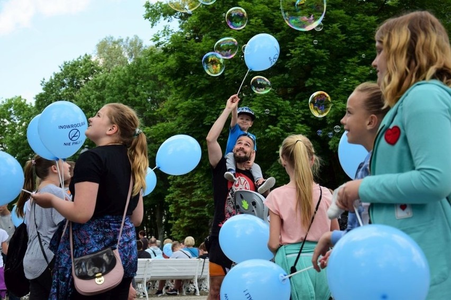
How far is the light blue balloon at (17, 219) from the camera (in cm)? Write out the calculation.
Edge pixels: (13, 207), (23, 222)
Real size ~ 24.2 cm
Size in the image = sqrt((23 - 13)**2 + (222 - 207)**2) = 18 px
Focal length ~ 600 px
Depth = focal length * real size / size in the image = 600 * 24.2 / 18 = 806.7 cm
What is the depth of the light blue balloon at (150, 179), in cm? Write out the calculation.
Edge pixels: (149, 167), (145, 196)
Real size ~ 36.2 cm
Size in the image = sqrt((149 - 145)**2 + (196 - 167)**2) = 29 px
Depth = focal length * real size / size in the image = 600 * 36.2 / 29 = 749.0 cm
